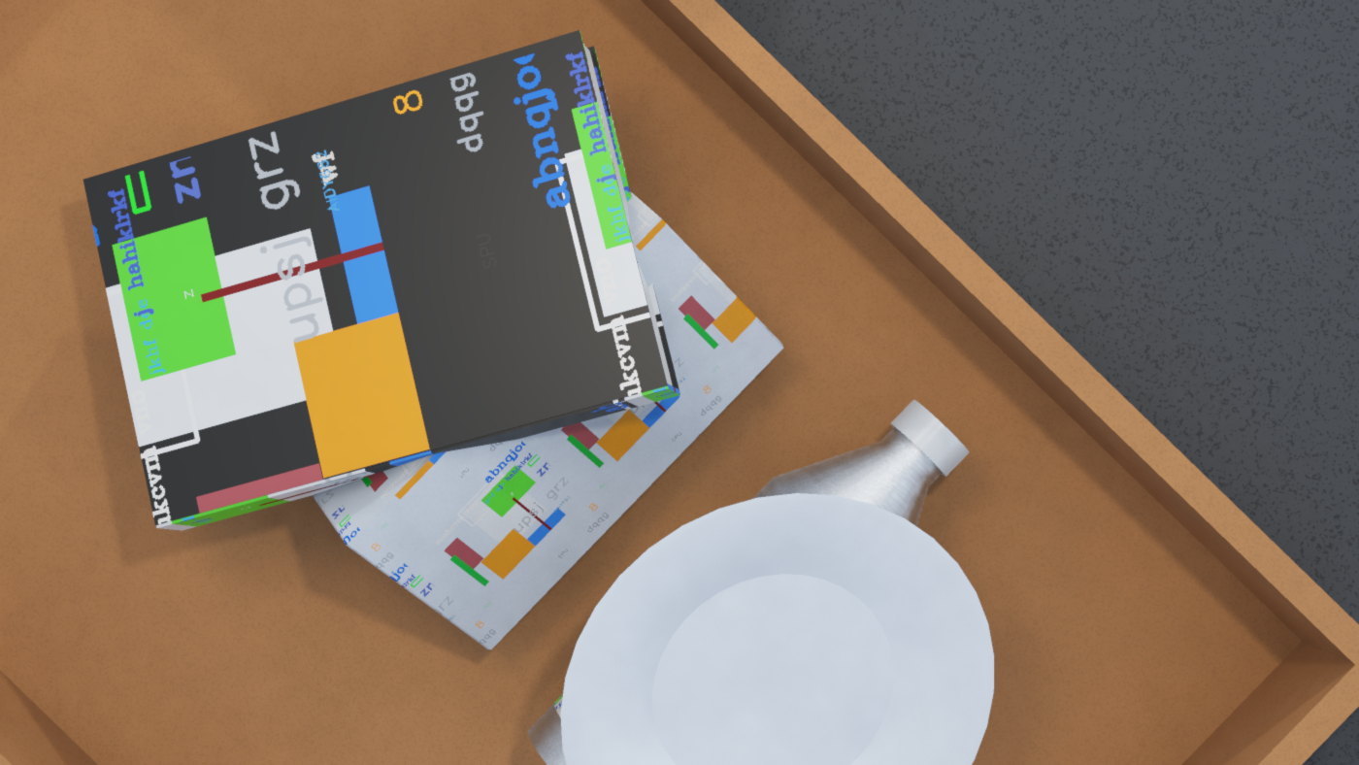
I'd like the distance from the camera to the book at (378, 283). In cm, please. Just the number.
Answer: 82.6
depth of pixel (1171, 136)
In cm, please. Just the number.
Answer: 90.6
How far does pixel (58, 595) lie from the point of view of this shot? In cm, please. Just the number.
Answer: 90.6
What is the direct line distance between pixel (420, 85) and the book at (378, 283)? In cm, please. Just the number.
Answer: 7.6
